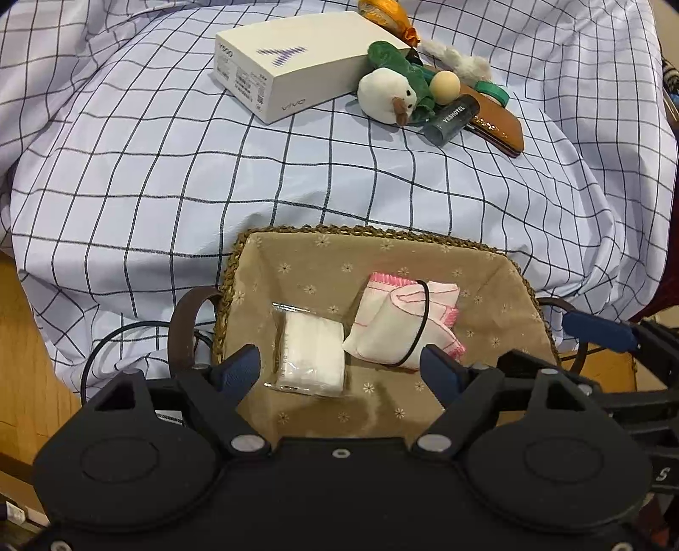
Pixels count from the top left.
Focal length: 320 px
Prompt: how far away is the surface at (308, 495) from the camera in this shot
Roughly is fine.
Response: The surface at (308, 495) appears at a camera distance of 5cm.

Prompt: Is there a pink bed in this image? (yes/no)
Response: No

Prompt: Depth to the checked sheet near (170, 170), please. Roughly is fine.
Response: The range from the camera to the checked sheet near (170, 170) is 20cm.

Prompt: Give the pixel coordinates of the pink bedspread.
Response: I'd need a view that shows the pink bedspread, and this one doesn't.

